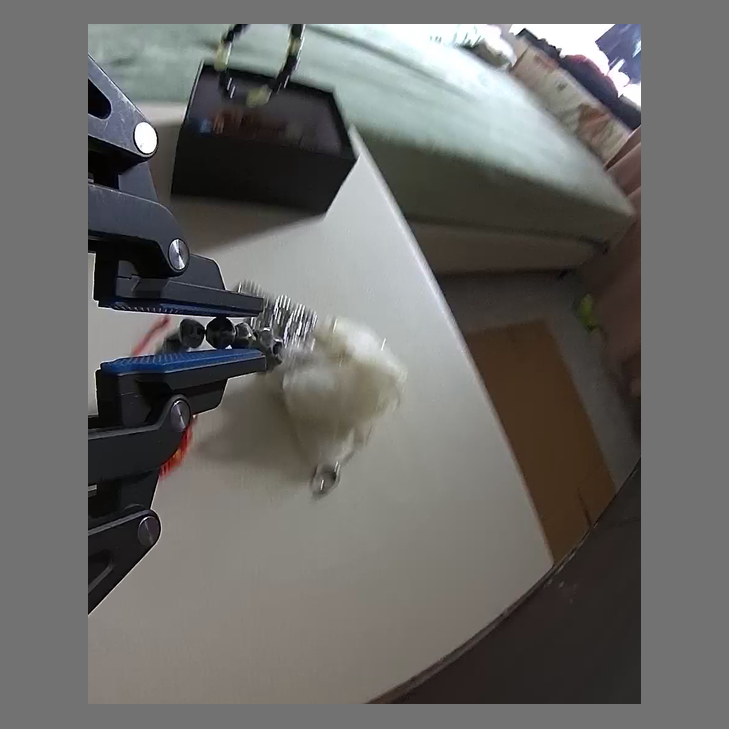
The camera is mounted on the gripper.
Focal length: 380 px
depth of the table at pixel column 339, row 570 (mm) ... 174
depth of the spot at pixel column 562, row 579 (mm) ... 724
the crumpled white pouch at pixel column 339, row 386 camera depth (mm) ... 190
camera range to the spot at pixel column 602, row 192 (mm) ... 930
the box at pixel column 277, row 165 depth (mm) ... 226
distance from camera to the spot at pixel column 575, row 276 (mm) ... 1490
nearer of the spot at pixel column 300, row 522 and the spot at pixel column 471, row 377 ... spot at pixel column 300, row 522
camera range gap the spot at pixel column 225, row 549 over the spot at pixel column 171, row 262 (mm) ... 84
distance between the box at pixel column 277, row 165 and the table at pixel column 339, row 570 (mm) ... 251
